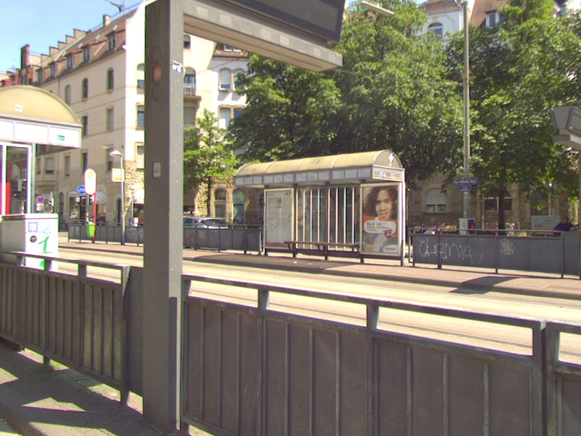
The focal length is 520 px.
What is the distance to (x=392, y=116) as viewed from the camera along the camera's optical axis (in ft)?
72.4

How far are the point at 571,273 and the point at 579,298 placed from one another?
2.06m

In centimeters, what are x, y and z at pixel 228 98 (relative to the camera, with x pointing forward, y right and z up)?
(4592, -549, 1032)

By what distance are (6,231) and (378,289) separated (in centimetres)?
699

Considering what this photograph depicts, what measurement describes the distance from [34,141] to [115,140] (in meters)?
40.0

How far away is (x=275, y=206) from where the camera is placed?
16.5 metres

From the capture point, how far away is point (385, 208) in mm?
13585

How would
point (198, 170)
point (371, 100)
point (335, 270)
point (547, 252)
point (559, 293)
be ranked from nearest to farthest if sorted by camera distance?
point (559, 293), point (547, 252), point (335, 270), point (371, 100), point (198, 170)

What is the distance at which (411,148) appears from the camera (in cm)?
2556

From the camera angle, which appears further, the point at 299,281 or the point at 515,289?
the point at 299,281

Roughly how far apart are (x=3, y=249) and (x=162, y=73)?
354 centimetres

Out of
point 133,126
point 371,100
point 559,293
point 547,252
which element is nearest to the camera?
point 559,293

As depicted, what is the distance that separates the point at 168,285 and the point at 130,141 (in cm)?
3574

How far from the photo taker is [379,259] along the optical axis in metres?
13.8

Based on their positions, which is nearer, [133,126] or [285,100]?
[285,100]

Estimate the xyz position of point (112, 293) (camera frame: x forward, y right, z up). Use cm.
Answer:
(1033, -345, -140)

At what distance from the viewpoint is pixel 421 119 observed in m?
25.7

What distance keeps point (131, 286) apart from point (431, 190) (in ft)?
116

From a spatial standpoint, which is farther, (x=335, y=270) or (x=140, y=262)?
(x=140, y=262)

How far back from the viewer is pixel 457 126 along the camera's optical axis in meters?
23.1

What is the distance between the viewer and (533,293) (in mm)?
9218

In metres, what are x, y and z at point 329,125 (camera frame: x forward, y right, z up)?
(25.74, 1.99, 4.49)

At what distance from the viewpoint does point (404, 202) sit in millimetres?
13305
